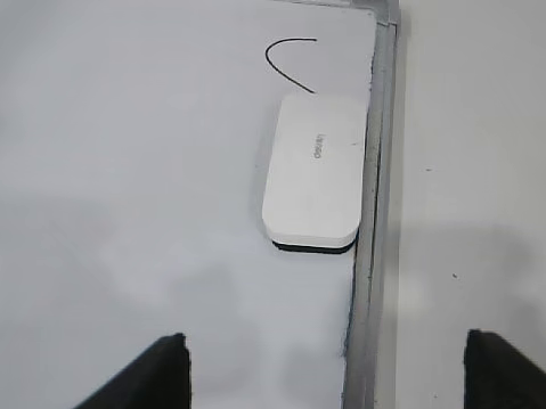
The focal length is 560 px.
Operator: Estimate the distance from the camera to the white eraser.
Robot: 356 millimeters
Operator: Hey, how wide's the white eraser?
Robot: 60 millimeters
